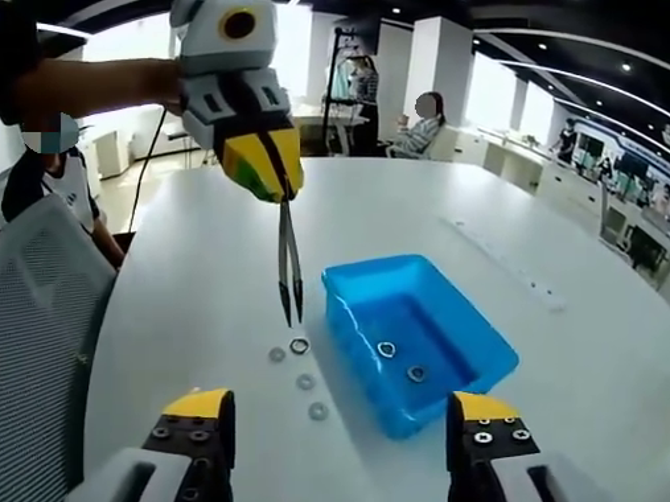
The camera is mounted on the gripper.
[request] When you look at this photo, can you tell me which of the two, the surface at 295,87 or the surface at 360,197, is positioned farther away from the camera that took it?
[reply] surface at 295,87
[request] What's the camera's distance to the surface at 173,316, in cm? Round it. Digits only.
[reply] 26
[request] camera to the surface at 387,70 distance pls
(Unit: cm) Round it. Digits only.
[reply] 357
